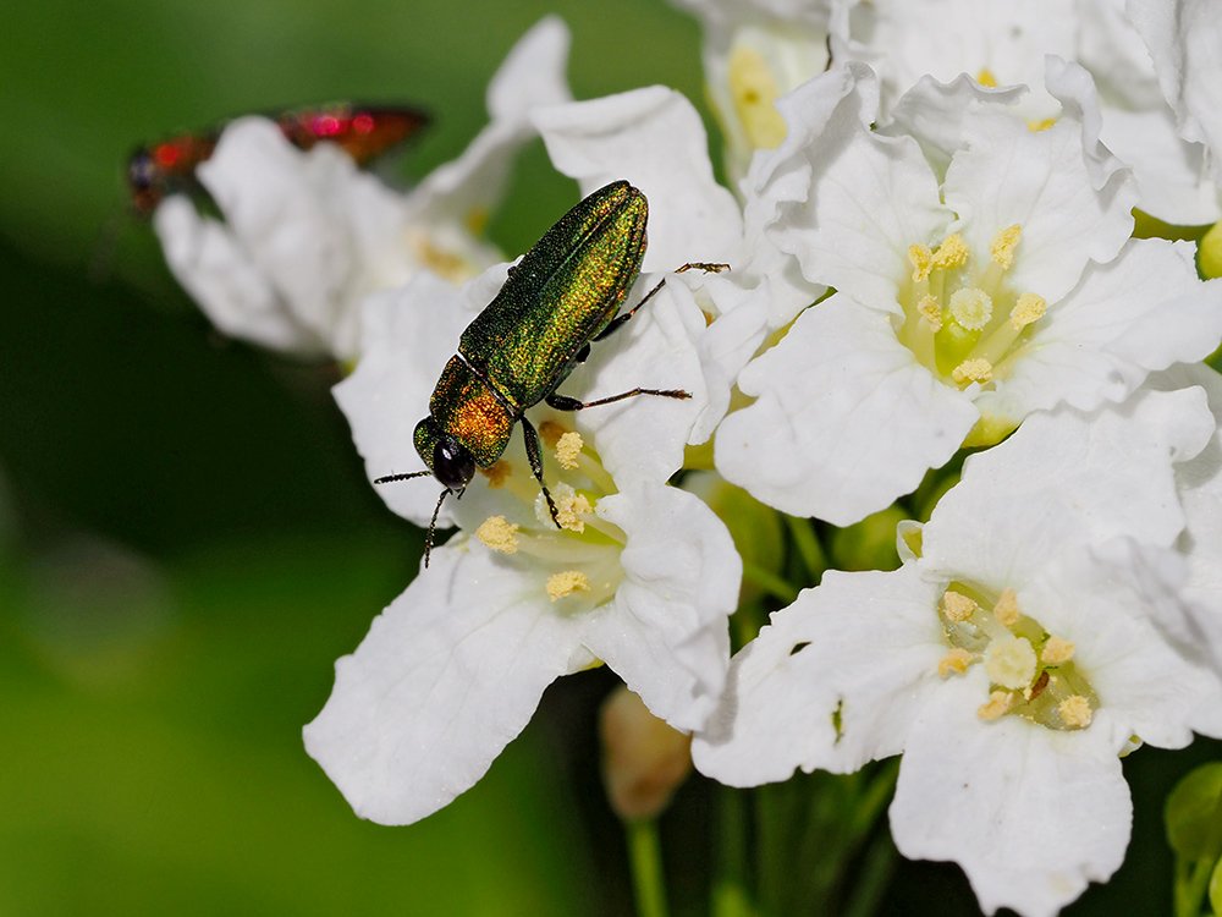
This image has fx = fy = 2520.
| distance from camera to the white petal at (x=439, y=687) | 4 cm. |
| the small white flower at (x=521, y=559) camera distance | 5 cm. |
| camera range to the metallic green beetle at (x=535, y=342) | 4 cm. |
